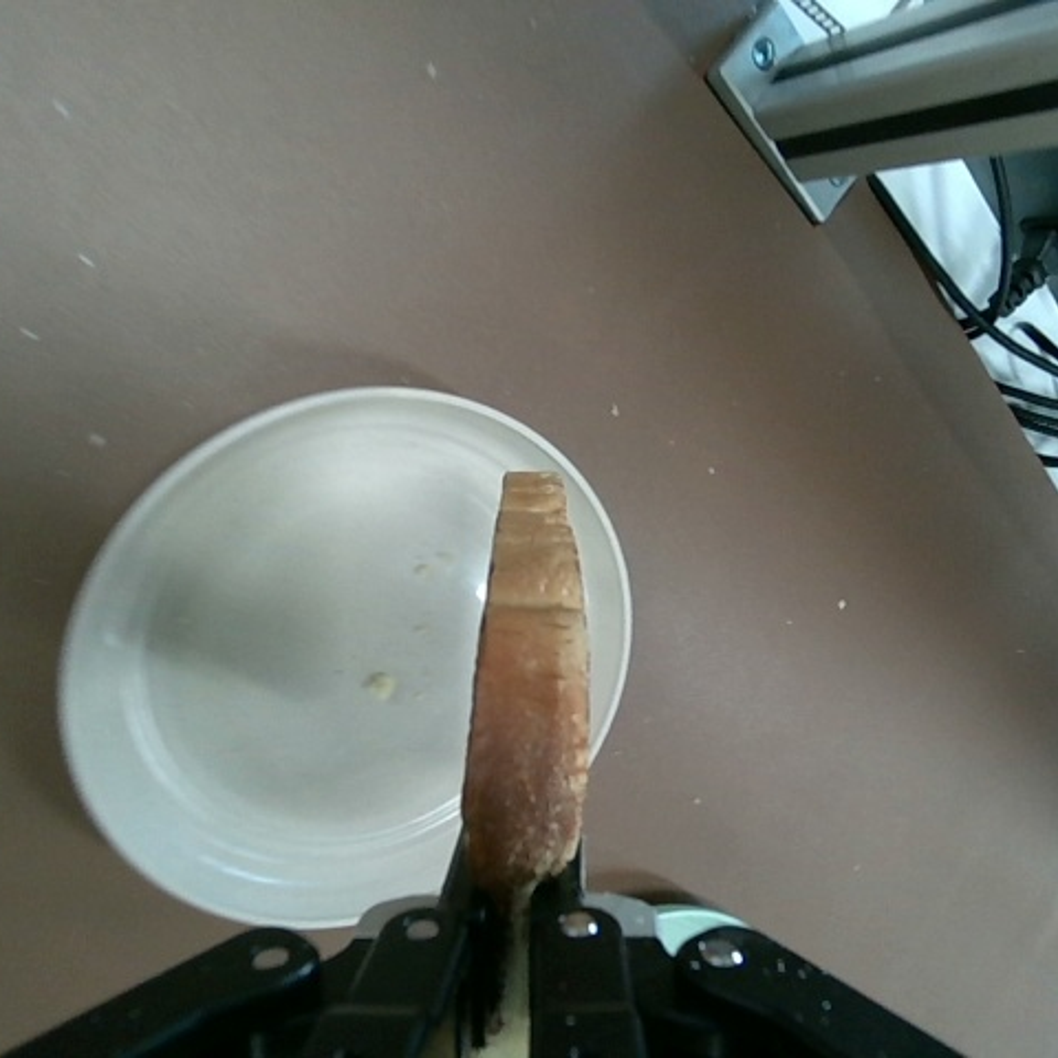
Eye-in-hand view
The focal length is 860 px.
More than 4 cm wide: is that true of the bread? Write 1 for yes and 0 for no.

0

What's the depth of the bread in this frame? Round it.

The distance between the lens and the bread is 13 cm.

